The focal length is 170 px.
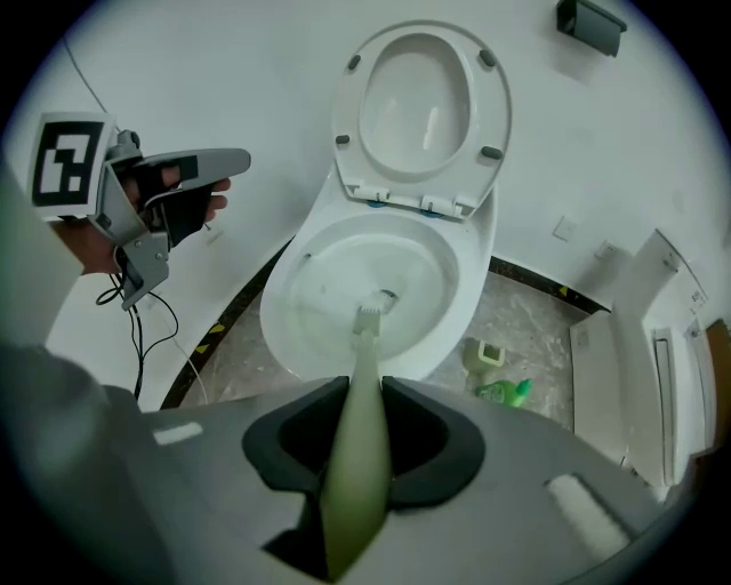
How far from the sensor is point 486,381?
49.1 cm

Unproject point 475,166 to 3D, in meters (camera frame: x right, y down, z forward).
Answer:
(0.209, -0.239, 0.247)

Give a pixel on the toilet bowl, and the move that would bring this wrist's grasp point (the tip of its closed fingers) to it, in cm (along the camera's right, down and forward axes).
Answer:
(300, 286), offset (-13.4, -6.9, 26.3)

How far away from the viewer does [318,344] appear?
295 mm

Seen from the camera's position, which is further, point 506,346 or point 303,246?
point 506,346

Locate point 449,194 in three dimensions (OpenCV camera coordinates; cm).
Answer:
(17.8, -20.7, 31.2)

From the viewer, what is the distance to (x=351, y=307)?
43.3 cm

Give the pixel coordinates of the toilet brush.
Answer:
(360, 344)

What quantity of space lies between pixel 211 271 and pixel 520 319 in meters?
1.349

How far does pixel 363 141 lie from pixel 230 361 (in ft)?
2.968

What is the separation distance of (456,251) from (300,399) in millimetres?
329

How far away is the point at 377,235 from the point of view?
442mm

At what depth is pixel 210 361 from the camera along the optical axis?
0.602 m

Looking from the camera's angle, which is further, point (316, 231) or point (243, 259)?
point (243, 259)

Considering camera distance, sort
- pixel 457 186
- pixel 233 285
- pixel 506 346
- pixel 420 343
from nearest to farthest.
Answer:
pixel 420 343 < pixel 457 186 < pixel 506 346 < pixel 233 285

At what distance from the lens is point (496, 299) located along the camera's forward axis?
677 millimetres

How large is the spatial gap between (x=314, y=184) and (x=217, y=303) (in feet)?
2.626

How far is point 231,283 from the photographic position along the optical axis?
679mm

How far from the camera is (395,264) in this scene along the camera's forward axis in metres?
0.451
